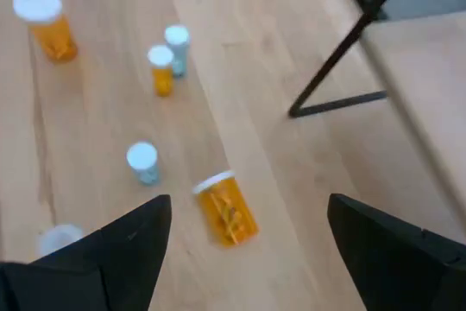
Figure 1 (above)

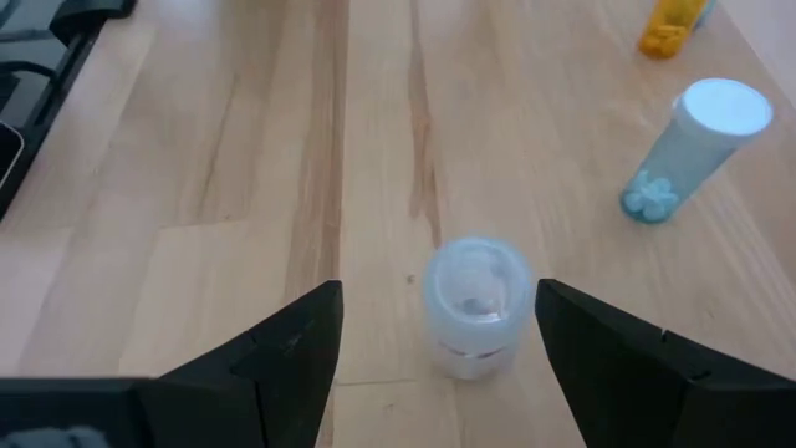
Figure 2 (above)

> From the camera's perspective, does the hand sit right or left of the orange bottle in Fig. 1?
right
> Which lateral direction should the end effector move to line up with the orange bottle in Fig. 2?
right
